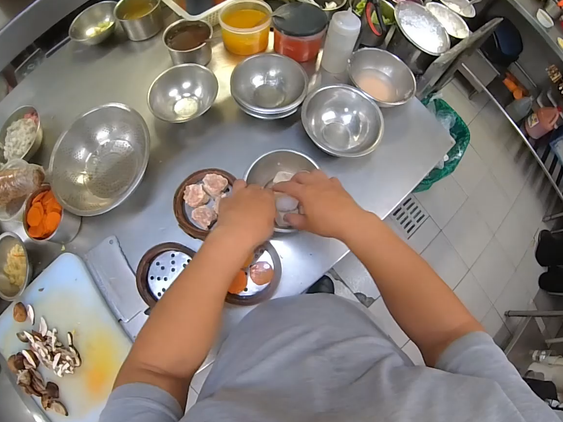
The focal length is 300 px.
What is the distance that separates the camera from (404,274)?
1.202ft

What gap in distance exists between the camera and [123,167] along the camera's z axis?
57.2 cm

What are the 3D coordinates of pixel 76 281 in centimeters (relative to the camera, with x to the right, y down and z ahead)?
(-42.5, 15.2, 50.8)

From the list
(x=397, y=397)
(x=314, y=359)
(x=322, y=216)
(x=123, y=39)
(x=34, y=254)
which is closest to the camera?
(x=397, y=397)

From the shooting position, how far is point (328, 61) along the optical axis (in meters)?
0.679

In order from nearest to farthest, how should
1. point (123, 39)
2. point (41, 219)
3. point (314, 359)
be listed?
point (314, 359), point (41, 219), point (123, 39)

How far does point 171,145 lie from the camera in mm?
643

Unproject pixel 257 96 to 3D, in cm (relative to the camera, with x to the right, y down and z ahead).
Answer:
(-5.4, -25.9, 64.6)

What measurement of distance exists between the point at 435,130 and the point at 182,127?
0.639 metres

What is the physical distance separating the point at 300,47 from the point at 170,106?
1.152 ft

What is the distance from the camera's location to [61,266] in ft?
1.714

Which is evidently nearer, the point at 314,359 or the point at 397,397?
the point at 397,397

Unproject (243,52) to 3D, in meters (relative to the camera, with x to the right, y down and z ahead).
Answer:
(-0.101, -0.424, 0.721)

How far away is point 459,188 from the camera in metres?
1.587

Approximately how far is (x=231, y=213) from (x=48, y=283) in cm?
48.2

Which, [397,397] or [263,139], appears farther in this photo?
[263,139]

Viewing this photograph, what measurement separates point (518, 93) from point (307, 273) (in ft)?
7.112

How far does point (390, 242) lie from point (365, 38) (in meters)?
0.633

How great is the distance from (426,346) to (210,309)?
0.948 ft

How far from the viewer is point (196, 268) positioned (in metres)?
0.356

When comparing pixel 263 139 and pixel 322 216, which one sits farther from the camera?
pixel 263 139

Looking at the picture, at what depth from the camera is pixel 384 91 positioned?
2.212ft

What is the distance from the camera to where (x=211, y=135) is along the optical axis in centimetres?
67.6
